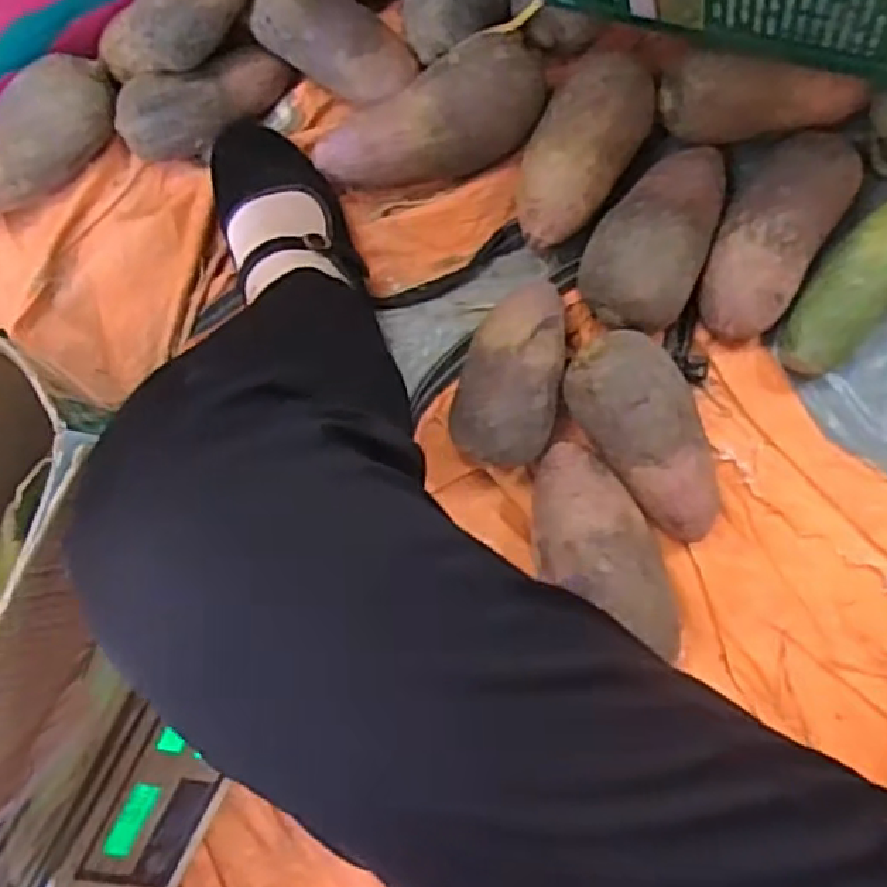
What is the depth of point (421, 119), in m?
0.601
